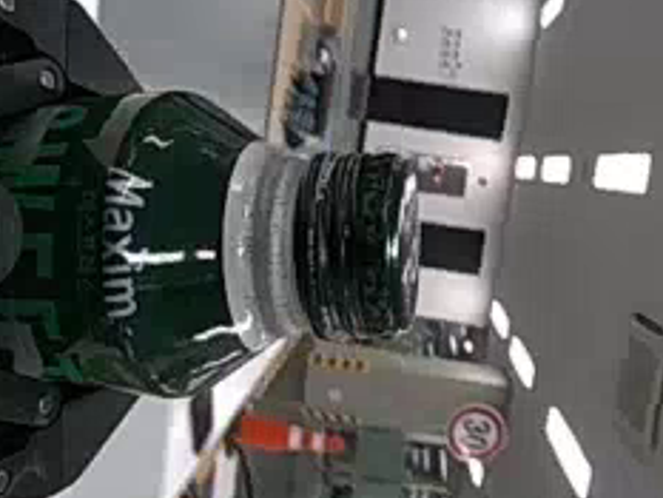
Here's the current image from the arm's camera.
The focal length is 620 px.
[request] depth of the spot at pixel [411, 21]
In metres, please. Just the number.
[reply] 7.210
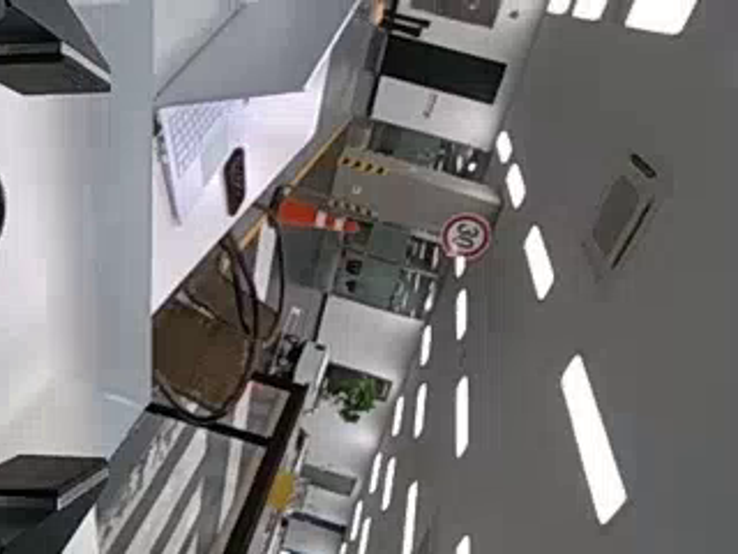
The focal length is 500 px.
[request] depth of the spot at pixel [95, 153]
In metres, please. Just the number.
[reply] 0.333
